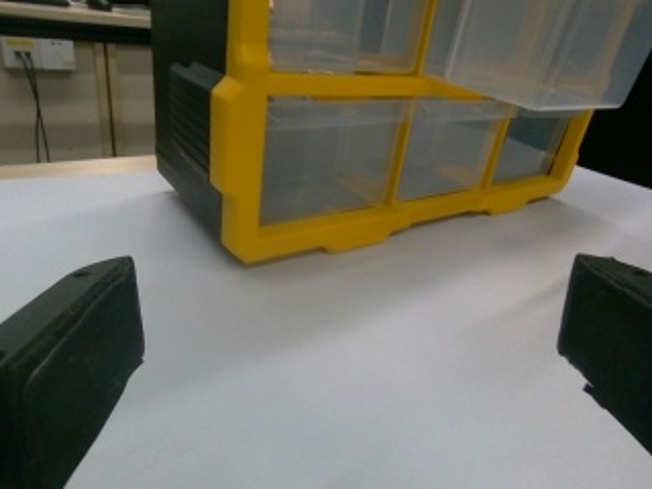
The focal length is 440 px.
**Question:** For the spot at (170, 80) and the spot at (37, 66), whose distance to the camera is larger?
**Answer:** That would be the spot at (37, 66).

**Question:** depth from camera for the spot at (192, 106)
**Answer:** It's 265 millimetres away.

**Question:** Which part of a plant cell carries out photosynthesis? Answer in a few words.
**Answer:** The chloroplast

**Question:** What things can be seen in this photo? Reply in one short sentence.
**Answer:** A yellow and black cabinet with clear drawers, a white surface, two dark gripper fingers, and a wall outlet with a cable are in view.

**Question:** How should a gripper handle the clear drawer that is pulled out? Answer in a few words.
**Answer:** Slide it gently and keep it level

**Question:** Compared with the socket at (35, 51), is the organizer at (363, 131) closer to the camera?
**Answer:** Yes.

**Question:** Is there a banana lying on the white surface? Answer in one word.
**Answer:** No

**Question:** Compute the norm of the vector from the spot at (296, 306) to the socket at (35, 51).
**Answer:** Close to 1232 millimetres.

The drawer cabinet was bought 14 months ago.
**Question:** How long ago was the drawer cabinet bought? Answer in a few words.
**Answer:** 14 months ago

